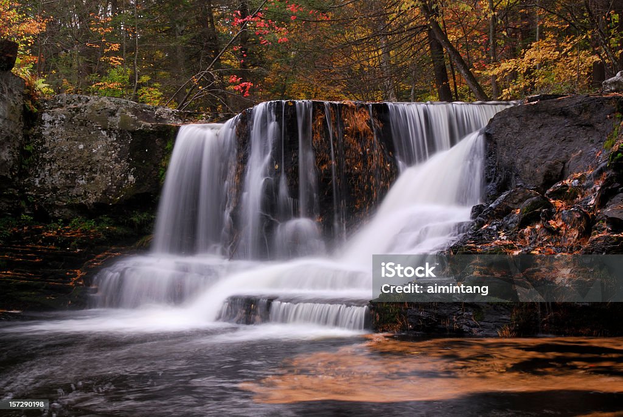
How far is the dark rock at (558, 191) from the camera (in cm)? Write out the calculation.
Edge pixels: (546, 191), (567, 190)
Actual span ≈ 30.3 cm
Span in pixels = √((567 − 546)² + (191 − 190)²) = 21 px
Focal length ≈ 560 px
Distance = focal length × actual span ÷ span in pixels = 560 × 30.3 ÷ 21 = 808.0 cm
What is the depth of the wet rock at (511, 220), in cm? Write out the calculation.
Edge pixels: (502, 221), (520, 221)
Actual span ≈ 23.9 cm
Span in pixels = 520 − 502 = 18 px
Distance = focal length × actual span ÷ span in pixels = 560 × 23.9 ÷ 18 = 743.6 cm
